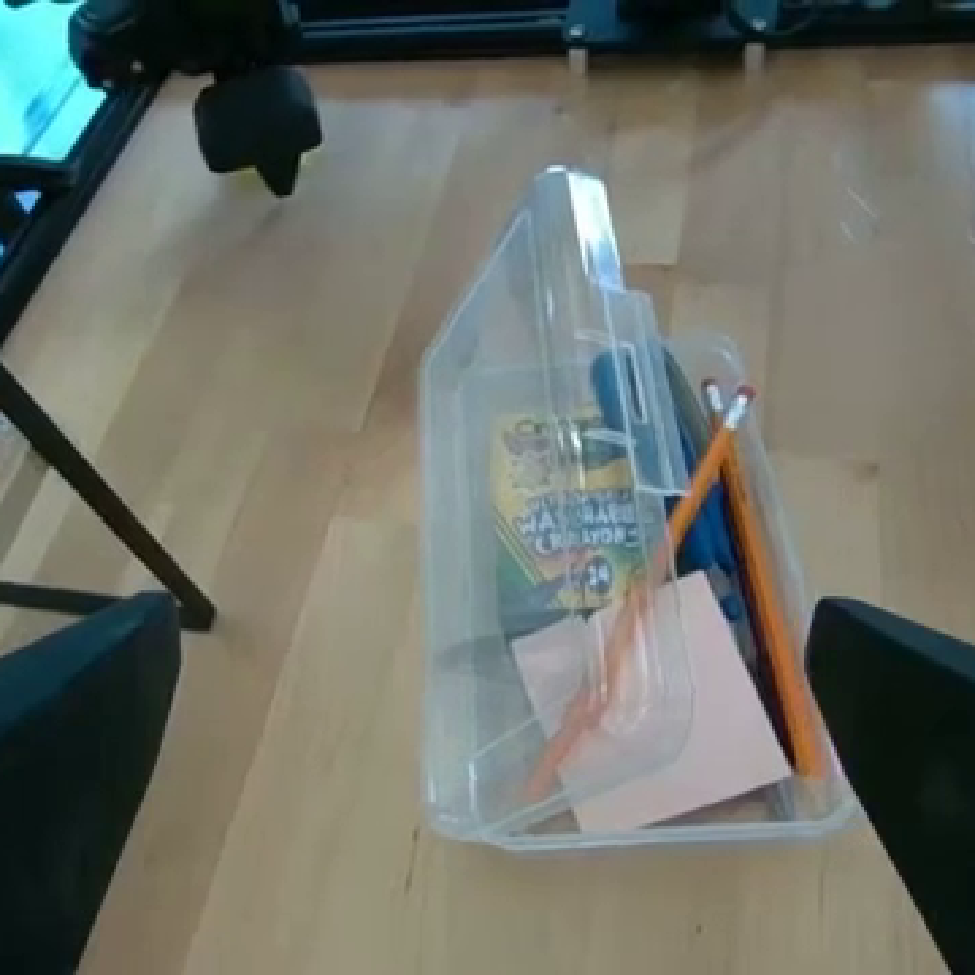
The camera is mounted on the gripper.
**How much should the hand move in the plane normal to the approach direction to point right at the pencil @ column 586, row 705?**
Move the gripper 5.4 cm right and 13.0 cm down.

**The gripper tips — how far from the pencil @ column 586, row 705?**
About 23.1 cm straight-line.

